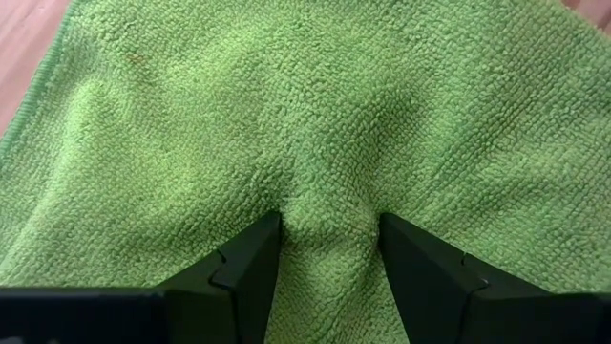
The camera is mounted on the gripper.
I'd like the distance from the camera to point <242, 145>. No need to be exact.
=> approximately 0.10 m
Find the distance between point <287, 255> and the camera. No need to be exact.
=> approximately 0.10 m
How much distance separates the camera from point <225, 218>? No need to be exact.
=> approximately 0.10 m
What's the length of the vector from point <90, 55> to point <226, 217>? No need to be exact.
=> approximately 0.07 m
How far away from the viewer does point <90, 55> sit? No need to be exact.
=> approximately 0.11 m
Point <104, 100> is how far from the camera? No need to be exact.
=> approximately 0.10 m
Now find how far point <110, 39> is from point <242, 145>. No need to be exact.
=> approximately 0.06 m
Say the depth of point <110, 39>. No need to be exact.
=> approximately 0.10 m
